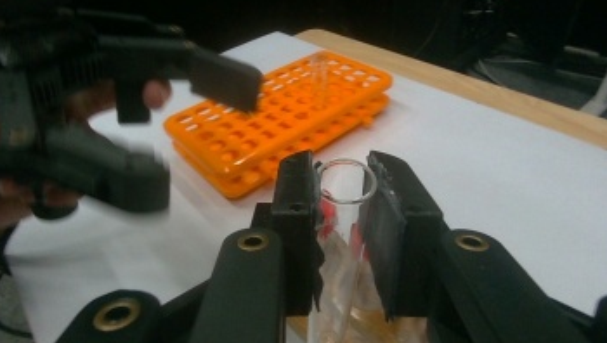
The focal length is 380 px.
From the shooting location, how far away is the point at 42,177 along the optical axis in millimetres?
122

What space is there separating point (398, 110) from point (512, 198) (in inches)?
6.93

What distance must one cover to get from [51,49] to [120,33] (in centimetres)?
4.3

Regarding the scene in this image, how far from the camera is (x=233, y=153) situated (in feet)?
1.154

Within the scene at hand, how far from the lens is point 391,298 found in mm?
83

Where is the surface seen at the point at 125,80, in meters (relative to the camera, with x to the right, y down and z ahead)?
(-0.089, -0.046, 0.186)

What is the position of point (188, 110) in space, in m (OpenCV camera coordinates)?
(-0.127, -0.068, 0.411)

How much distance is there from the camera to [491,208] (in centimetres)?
33.9

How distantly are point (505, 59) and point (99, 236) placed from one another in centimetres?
201.9

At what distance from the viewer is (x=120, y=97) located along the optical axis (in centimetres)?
19.4

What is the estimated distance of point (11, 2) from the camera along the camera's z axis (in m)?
0.137

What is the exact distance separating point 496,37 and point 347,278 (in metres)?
2.195

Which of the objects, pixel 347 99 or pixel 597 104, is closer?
pixel 347 99

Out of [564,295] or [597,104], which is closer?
[564,295]

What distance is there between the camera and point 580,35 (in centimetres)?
170.7

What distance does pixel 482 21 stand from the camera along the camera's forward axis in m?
1.767

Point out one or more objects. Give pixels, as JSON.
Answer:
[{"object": "upright glass tube", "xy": [335, 252]}]

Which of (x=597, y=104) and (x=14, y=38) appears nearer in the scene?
(x=14, y=38)
